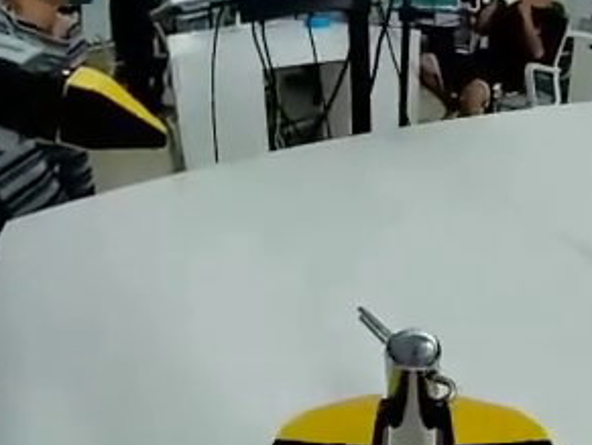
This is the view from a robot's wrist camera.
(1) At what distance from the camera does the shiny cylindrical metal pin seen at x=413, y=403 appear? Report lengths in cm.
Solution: 10.4 cm
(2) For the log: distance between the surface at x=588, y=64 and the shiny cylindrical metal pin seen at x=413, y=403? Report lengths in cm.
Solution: 347.2 cm
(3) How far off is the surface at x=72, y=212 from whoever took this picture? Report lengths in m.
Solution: 0.345 m
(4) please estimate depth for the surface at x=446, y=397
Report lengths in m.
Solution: 0.101 m
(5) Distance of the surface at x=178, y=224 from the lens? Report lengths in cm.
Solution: 30.6 cm
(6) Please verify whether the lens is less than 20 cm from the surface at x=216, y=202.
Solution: no
